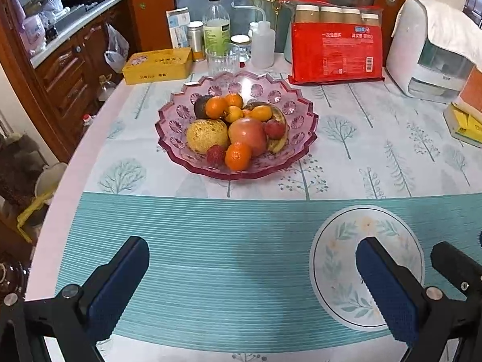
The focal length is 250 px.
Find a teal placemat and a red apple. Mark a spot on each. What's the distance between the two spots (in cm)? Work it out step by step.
Teal placemat: at (225, 283), depth: about 31.0 cm
Red apple: at (247, 130), depth: about 39.6 cm
Gap in the image plane: about 21.8 cm
Depth gap = 39.6 - 31.0 = 8.6 cm
Distance = sqrt(gap in the image plane^2 + depth gap^2) = sqrt(21.8^2 + 8.6^2) = 23.4 cm
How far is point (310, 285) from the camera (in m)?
0.308
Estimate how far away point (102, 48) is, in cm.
141.1
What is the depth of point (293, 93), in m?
0.463
